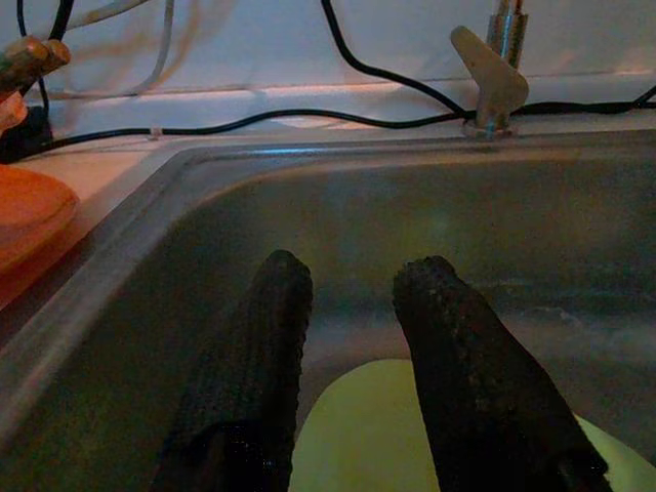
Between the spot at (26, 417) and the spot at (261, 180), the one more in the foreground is the spot at (26, 417).
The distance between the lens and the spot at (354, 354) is 35.1cm.
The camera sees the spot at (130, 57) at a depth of 36.3cm.
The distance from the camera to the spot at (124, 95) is 38.3cm.
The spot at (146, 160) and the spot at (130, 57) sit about 10.4cm from each other.
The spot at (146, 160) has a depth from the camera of 33.4cm.
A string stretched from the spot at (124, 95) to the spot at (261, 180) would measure 18.8cm.
